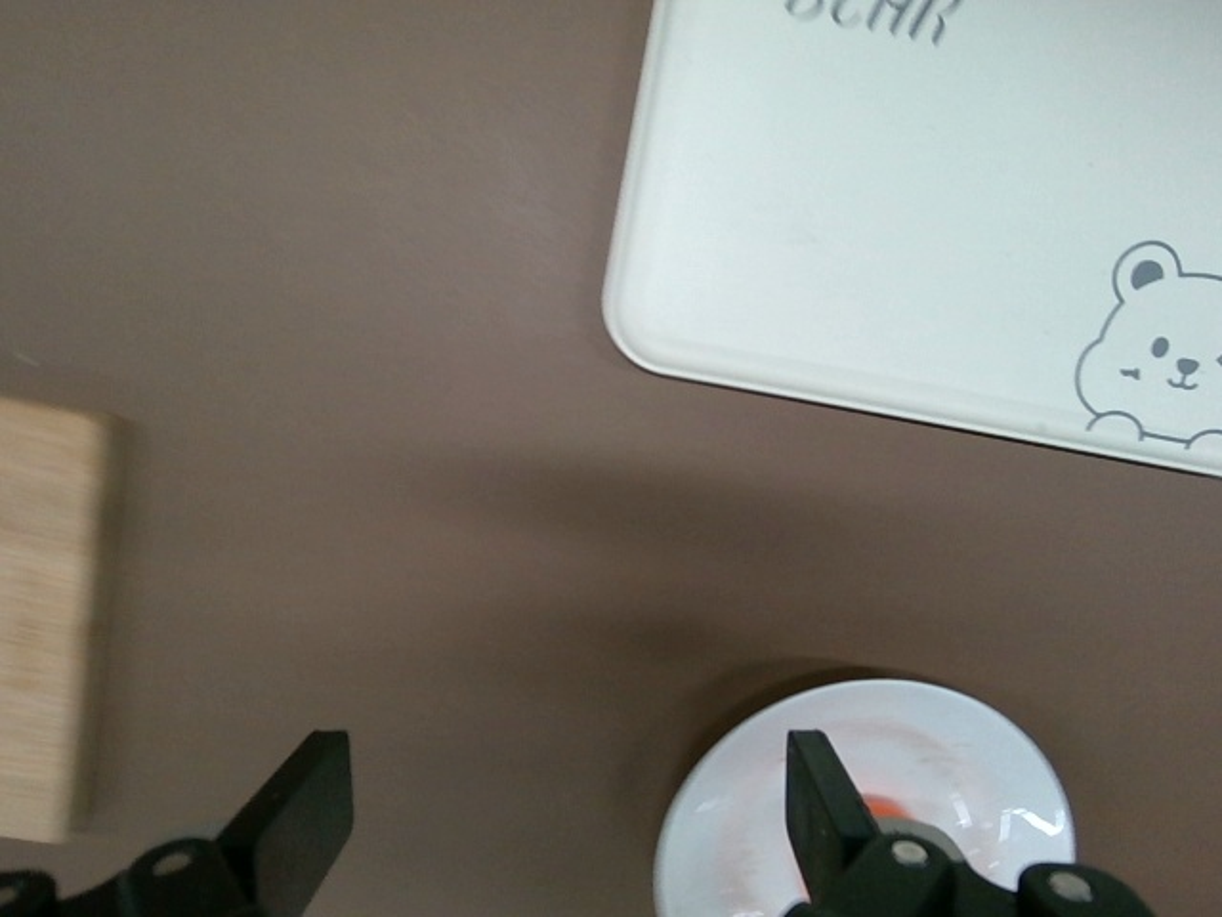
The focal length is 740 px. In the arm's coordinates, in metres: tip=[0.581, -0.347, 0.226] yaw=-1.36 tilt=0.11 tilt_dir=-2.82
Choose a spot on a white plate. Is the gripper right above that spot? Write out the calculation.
White plate: pixel (923, 746)
Going straight down, the gripper lands at: (591, 499)
Gap right in the image: about 0.179 m
Gap up in the image: about -0.139 m
Image right, in the arm's axes = (cos(yaw), sin(yaw)) = (cos(-1.36), sin(-1.36)) = (0.209, -0.978)
Image up, in the arm's axes = (-sin(yaw), cos(yaw)) = (0.978, 0.209)
Move = gap right * image right + gap up * image up = 0.179 * (0.209, -0.978) + (-0.139) * (0.978, 0.209) = (-0.099, -0.204) m
New position = tip + move = (0.581, -0.347) + (-0.099, -0.204) = (0.482, -0.551) m
Distance to move = sqrt((-0.099)^2 + (-0.204)^2) = 0.227 m
Lined up (within 0.02 m)? 0.227 >= 0.02, so no
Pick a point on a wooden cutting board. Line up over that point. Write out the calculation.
Wooden cutting board: pixel (58, 453)
Going straight down, the gripper lands at: (591, 499)
Gap right in the image: about -0.267 m
Gap up in the image: about 0.033 m
Image right, in the arm's axes = (cos(yaw), sin(yaw)) = (cos(-1.36), sin(-1.36)) = (0.209, -0.978)
Image up, in the arm's axes = (-sin(yaw), cos(yaw)) = (0.978, 0.209)
Move = gap right * image right + gap up * image up = -0.267 * (0.209, -0.978) + 0.033 * (0.978, 0.209) = (-0.024, 0.268) m
New position = tip + move = (0.581, -0.347) + (-0.024, 0.268) = (0.557, -0.079) m
Distance to move = sqrt((-0.024)^2 + 0.268^2) = 0.269 m
Already lined up (within 0.02 m)? 0.269 >= 0.02, so no
